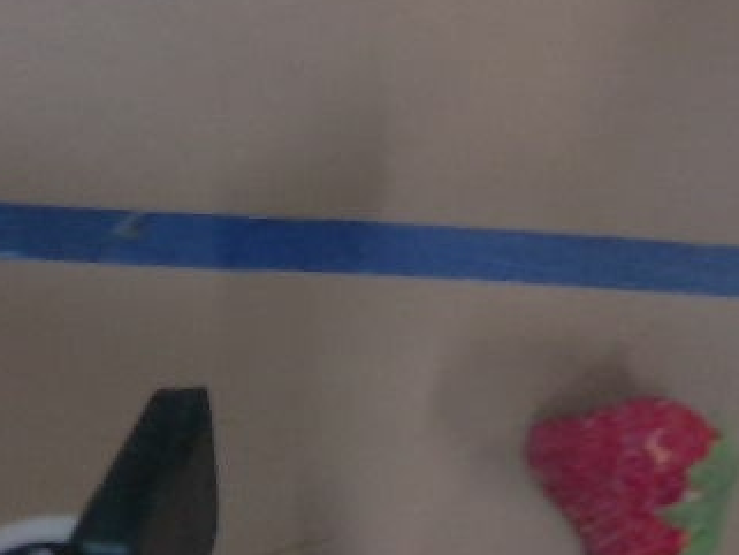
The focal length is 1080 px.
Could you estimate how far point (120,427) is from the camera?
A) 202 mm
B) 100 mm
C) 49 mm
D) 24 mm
A)
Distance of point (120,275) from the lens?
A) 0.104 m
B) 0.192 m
B)
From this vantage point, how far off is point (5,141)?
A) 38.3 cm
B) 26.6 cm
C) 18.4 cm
C)
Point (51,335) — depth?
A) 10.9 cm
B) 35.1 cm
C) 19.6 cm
C)
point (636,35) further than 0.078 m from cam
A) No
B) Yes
B)
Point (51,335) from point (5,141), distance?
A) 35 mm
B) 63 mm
A)
